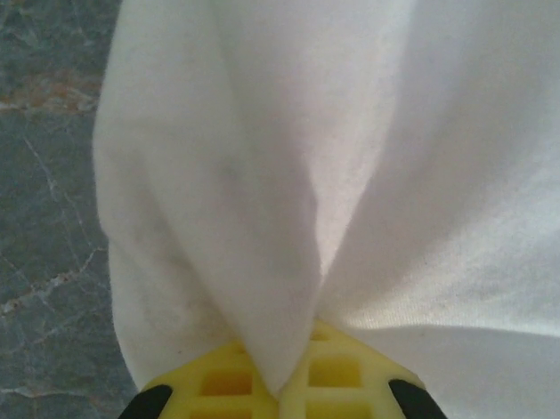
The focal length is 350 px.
Question: For this image, is the point at 463,38 less than 12 centimetres away from the camera?
A: No
B: Yes
Answer: B

Question: For this image, is the point at 103,188 less than 20 centimetres away from the camera?
A: No
B: Yes
Answer: B

Question: For this image, is the point at 206,210 less than 4.7 centimetres away from the camera?
A: No
B: Yes
Answer: A

Question: For this image, is the point at 244,273 less than 20 centimetres away from the camera?
A: No
B: Yes
Answer: B

Question: For this image, is the point at 199,168 less than 4 centimetres away from the camera?
A: Yes
B: No
Answer: B

Question: For this image, is the point at 25,189 less than 20 centimetres away from the camera?
A: Yes
B: No
Answer: A

